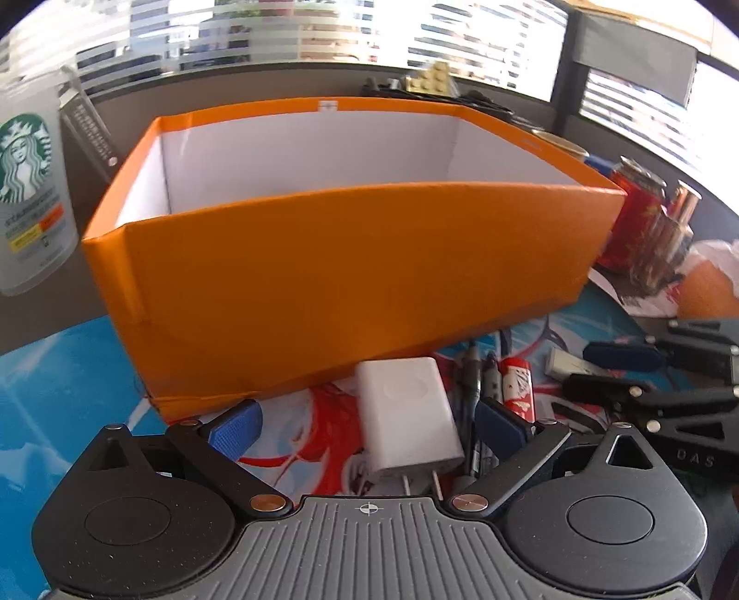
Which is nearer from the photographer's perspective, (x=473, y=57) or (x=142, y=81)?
(x=142, y=81)

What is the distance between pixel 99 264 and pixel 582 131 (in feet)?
2.278

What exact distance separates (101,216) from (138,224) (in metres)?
0.025

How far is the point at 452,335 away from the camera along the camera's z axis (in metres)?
0.180

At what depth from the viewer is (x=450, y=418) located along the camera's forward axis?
0.140 metres

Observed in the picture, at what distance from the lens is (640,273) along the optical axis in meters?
0.283

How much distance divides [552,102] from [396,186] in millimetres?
613

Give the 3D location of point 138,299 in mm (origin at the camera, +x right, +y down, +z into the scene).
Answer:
(-76, -6, 94)

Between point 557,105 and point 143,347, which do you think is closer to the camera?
point 143,347

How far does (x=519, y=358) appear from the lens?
185mm

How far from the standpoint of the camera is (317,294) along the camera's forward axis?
0.402ft

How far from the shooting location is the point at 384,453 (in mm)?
126

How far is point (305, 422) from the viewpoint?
154 mm

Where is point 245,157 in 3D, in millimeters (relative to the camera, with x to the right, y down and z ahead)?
(-102, -131, 245)

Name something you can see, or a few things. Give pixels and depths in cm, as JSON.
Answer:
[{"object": "white plug charger", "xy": [409, 416], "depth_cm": 13.9}, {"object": "open orange box", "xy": [351, 258], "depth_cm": 11.8}]

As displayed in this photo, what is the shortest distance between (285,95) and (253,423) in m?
0.381

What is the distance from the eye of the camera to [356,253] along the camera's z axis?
11.7cm

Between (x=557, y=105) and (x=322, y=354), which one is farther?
(x=557, y=105)
